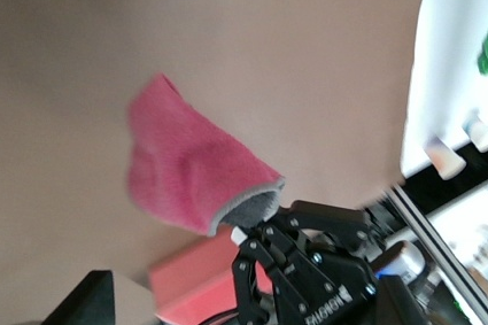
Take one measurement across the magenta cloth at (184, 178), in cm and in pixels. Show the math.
Actual size ≈ 9.2 cm
Edge pixels: (153, 215), (224, 132)
Size in the image = √((224 − 153)² + (215 − 132)²) = 109 px
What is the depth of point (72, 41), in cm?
50.5
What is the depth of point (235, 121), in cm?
74.8
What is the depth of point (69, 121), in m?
0.584
